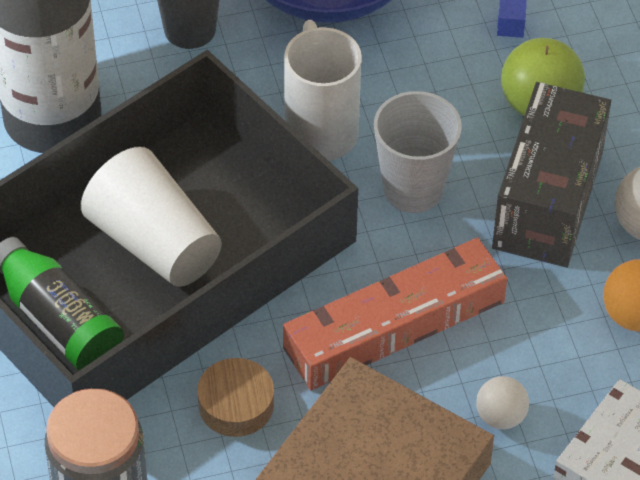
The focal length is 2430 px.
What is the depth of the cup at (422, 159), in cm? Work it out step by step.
Physical size ≈ 10.4 cm
Edges: (412, 91), (430, 208)
Apparent size = √((430 − 412)² + (208 − 91)²) = 118 px
Depth = focal length × physical size / apparent size = 2430 × 10.4 / 118 = 214.2 cm
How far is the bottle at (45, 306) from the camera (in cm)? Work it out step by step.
Physical size ≈ 4.8 cm
Edges: (31, 321), (73, 280)
Apparent size = √((73 − 31)² + (321 − 280)²) = 59 px
Depth = focal length × physical size / apparent size = 2430 × 4.8 / 59 = 197.7 cm
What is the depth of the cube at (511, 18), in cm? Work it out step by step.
Physical size ≈ 2.5 cm
Edges: (498, 17), (525, 19)
Apparent size = √((525 − 498)² + (19 − 17)²) = 27 px
Depth = focal length × physical size / apparent size = 2430 × 2.5 / 27 = 225.0 cm
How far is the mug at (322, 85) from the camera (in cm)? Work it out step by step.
Physical size ≈ 11.2 cm
Edges: (322, 28), (322, 154)
Apparent size = 154 − 28 = 126 px
Depth = focal length × physical size / apparent size = 2430 × 11.2 / 126 = 216.0 cm
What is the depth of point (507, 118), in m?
2.17
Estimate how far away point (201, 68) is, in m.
2.12
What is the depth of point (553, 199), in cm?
202.4
